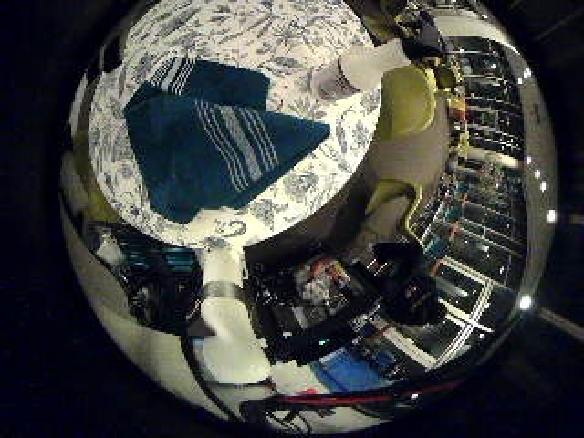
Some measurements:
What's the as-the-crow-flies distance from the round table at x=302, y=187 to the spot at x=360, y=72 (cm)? 26.2 cm.
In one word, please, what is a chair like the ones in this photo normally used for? Sitting
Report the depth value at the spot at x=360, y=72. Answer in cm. 17.0 cm.
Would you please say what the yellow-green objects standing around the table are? Chairs
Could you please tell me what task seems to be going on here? Folding a towel
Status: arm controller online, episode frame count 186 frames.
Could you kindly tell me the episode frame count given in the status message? The episode frame count is 186 frames.
